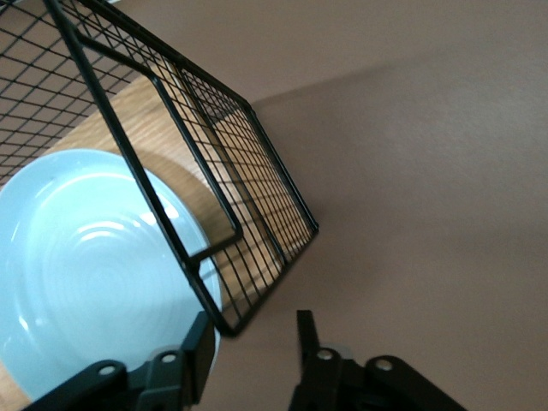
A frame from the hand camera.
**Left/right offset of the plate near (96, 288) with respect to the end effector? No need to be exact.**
Something like 12 cm left.

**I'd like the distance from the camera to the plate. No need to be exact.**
Maybe 25 cm.

